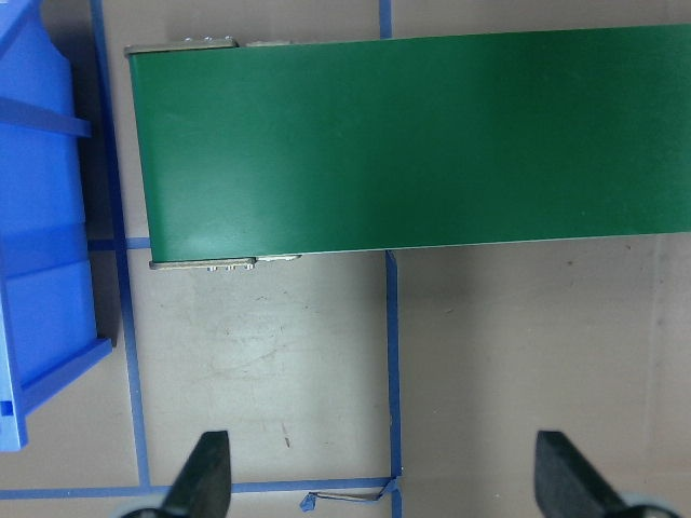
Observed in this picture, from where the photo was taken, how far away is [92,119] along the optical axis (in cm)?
42.9

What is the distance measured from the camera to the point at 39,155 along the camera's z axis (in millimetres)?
368

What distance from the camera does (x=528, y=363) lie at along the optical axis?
0.46m

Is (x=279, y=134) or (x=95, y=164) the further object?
(x=95, y=164)

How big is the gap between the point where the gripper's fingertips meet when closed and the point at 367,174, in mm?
243

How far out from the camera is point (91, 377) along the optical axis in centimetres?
46.3

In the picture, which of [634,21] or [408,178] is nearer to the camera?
[408,178]

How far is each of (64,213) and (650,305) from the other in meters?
0.51

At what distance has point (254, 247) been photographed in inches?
14.80

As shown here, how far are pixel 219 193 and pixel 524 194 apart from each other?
0.23 m

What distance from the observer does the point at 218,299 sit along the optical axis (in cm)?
45.3

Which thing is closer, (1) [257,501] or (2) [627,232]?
(2) [627,232]

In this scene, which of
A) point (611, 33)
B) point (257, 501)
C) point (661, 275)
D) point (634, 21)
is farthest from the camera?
point (257, 501)

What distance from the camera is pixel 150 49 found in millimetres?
353

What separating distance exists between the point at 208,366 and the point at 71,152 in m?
0.22

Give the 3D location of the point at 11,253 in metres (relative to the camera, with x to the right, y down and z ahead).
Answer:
(-0.224, -0.005, 0.332)

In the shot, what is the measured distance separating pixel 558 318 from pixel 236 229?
0.978 feet

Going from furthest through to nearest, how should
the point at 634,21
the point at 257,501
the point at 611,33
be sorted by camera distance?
the point at 257,501 > the point at 634,21 > the point at 611,33

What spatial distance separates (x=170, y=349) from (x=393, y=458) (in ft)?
0.77

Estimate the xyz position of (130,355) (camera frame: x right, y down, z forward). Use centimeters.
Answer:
(-20.1, 8.7, 46.0)

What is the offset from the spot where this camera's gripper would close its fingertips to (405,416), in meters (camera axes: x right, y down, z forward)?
(0.041, 0.088, 0.311)

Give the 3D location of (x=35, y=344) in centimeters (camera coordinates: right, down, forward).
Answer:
(-22.4, 6.0, 35.8)

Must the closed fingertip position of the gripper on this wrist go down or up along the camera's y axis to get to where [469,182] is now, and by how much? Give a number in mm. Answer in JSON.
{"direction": "up", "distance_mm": 116}

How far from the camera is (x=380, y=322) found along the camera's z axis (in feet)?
1.50

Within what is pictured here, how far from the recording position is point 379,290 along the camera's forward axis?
17.85 inches

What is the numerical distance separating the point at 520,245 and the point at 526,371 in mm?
119

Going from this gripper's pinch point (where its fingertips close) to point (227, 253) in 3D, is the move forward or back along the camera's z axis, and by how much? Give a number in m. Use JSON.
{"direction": "forward", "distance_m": 0.216}
